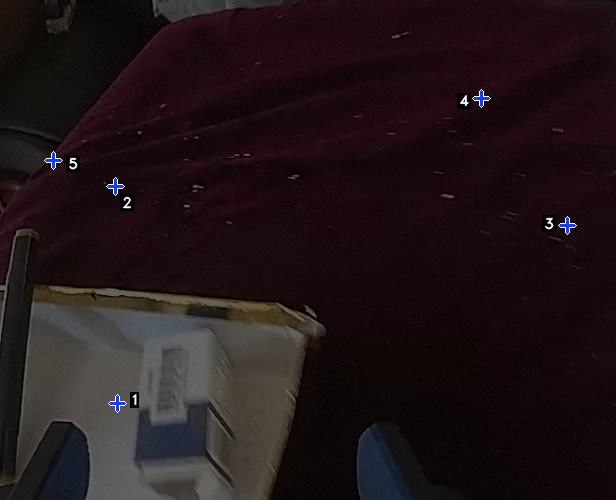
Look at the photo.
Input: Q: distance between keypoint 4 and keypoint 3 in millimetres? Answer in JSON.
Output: {"value_mm": 131}
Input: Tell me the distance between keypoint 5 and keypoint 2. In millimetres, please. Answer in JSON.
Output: {"value_mm": 86}
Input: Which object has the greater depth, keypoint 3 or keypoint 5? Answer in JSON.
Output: {"value": "keypoint 5"}
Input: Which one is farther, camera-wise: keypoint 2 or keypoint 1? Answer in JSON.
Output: {"value": "keypoint 2"}
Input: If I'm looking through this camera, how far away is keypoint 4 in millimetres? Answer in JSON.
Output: {"value_mm": 402}
